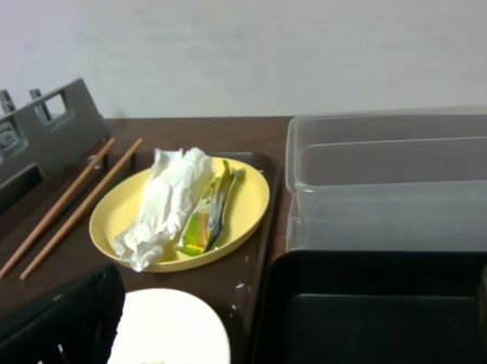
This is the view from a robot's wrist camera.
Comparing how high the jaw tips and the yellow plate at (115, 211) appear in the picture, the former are lower.
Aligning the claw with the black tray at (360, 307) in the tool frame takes 0.050m right and 0.147m down.
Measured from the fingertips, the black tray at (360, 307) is 0.207m away.
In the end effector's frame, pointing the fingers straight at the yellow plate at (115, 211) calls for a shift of 0.199m left and 0.139m down.
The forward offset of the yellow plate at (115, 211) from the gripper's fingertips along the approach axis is 0.261m.
